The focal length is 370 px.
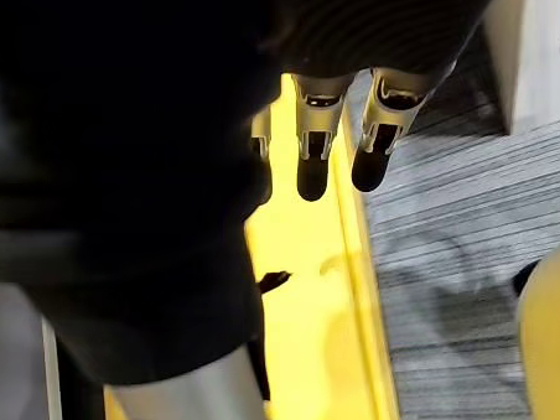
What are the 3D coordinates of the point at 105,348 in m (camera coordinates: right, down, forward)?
(-0.028, 0.022, 0.058)

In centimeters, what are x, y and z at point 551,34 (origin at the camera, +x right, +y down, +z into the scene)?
(23.2, -14.9, 33.4)

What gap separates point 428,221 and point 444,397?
26.5 cm

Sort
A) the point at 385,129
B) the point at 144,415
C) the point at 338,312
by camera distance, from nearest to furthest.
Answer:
the point at 144,415
the point at 385,129
the point at 338,312

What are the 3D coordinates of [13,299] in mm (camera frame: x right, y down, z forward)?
(-563, 189, 784)

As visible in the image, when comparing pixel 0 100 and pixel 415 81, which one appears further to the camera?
pixel 415 81

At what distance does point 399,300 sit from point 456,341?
0.328ft

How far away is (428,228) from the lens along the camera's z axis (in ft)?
1.87

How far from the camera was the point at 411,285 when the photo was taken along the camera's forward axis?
0.57 m

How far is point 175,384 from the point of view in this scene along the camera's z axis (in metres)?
0.06

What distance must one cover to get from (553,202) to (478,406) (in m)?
0.30

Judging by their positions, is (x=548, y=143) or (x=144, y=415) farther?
(x=548, y=143)

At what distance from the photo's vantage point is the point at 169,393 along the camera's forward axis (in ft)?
0.20

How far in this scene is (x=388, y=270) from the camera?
1.942ft

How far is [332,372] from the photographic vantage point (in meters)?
0.40

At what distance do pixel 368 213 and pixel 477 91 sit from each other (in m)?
0.23

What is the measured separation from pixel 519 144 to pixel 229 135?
0.57 metres

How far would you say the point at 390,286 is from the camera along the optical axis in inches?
23.06

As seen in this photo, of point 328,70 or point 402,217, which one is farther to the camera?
point 402,217

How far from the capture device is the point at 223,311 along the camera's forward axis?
0.203ft

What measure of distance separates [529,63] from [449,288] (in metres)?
0.31

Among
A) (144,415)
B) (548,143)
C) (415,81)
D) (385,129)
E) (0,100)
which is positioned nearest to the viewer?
(0,100)

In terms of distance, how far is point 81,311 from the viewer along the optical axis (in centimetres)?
5.5
